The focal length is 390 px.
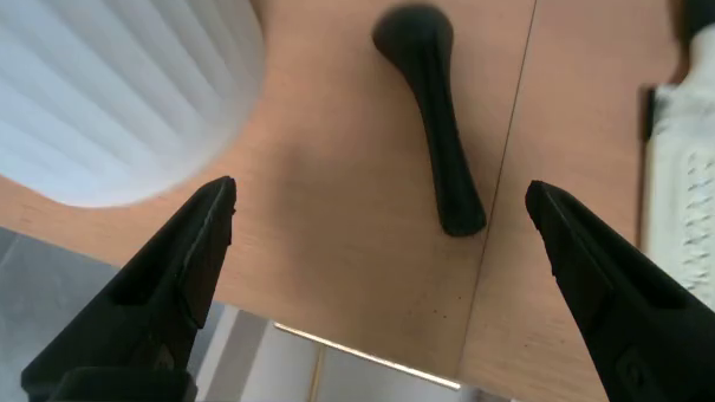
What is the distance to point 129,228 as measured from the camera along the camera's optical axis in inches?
8.76

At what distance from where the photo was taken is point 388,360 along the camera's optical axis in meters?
0.195

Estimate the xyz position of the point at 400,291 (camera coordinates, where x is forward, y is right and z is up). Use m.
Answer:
(0.205, 0.022, -0.048)

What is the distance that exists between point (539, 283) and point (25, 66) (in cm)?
23.3

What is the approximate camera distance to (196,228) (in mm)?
94

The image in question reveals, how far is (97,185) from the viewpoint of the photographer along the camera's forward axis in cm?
18.9

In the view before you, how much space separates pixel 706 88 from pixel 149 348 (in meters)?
0.279

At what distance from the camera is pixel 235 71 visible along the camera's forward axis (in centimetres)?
19.9

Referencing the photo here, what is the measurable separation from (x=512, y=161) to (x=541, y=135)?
2.5 centimetres

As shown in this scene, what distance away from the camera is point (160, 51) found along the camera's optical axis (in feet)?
0.496

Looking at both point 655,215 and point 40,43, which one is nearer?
point 40,43

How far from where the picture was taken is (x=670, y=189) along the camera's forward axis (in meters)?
0.203

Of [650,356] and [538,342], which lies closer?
[650,356]

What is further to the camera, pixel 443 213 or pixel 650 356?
pixel 443 213

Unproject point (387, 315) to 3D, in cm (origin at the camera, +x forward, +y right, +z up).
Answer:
(20.2, 1.5, -6.0)

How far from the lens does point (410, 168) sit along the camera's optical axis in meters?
0.225

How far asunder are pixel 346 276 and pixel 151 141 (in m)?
0.116

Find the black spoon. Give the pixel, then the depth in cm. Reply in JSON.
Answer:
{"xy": [434, 129], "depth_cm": 21.0}
